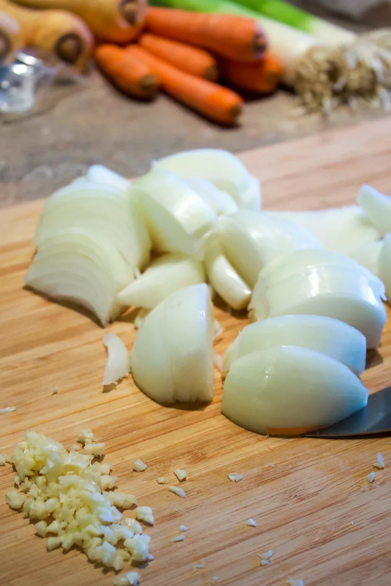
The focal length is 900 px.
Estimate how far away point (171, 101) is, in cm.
71.1
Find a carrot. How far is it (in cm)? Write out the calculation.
Position in the image: (210, 31)
Endpoints: (146, 17), (265, 45)
Span in pixels = √((265 - 146)² + (45 - 17)²) = 122 px
Physical span ≈ 9.4 cm
Distance = focal length × physical span / span in pixels = 900 × 9.4 / 122 = 69.3 cm
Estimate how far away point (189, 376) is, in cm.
40.7
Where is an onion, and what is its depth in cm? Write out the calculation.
Position in the image: (289, 390)
Endpoints: (223, 393), (367, 389)
Span in pixels = √((367 - 223)² + (393 - 389)²) = 144 px
Physical span ≈ 6.4 cm
Distance = focal length × physical span / span in pixels = 900 × 6.4 / 144 = 40.0 cm
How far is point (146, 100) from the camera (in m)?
0.711
